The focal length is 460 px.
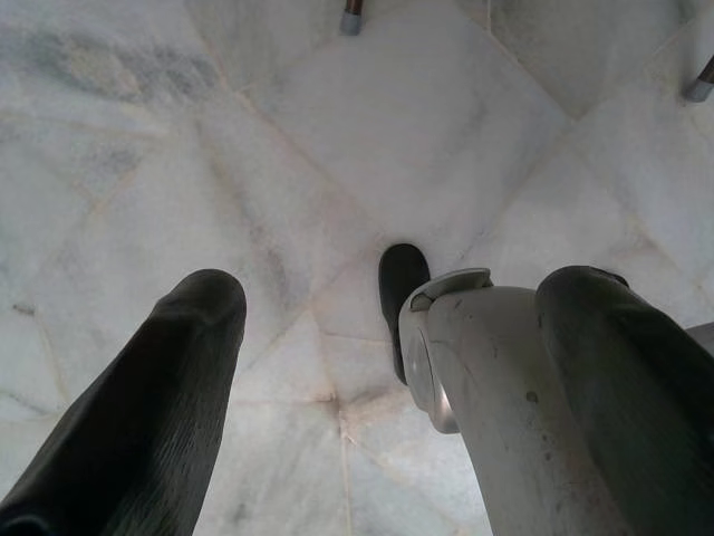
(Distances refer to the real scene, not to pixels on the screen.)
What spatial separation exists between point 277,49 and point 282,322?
0.35 metres

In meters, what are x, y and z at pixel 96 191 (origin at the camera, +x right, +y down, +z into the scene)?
(-0.348, -0.098, 0.593)

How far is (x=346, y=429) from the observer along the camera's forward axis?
612 mm

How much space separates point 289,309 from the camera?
1.974ft

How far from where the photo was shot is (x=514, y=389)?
0.477 ft

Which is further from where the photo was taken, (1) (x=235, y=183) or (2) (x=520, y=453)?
(1) (x=235, y=183)

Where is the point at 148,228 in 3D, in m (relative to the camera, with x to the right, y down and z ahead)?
(-0.279, -0.050, 0.595)

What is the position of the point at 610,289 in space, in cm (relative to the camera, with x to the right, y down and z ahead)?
(4.7, 0.4, 8.6)

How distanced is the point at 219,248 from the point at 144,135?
174 millimetres

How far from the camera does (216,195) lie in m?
0.59

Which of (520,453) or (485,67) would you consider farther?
(485,67)

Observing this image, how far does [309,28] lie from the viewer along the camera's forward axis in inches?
22.69

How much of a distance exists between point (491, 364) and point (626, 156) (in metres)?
0.55

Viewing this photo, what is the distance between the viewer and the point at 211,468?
0.08 metres

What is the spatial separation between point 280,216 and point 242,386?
0.23 meters

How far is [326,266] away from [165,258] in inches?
8.35

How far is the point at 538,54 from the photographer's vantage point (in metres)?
0.58

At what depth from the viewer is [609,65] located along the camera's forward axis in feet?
1.90

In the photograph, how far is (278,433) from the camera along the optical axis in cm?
61.3

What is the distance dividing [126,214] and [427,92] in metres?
0.42
